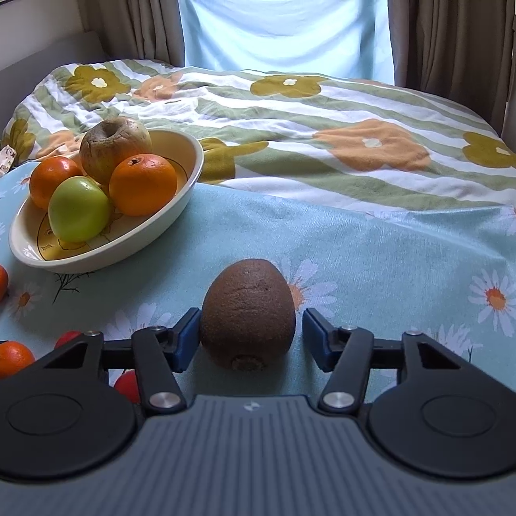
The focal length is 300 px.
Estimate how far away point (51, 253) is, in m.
0.217
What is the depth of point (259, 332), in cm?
11.5
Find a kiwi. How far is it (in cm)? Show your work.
Pixel: (247, 310)
Edges: (202, 312), (296, 317)
Size in the image = √((296 − 202)² + (317 − 312)²) = 94 px
Real size ≈ 4.1 cm
Distance from the camera = focal length × real size ÷ size in the image = 300 × 4.1 ÷ 94 = 13.1 cm
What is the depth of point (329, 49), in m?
1.155
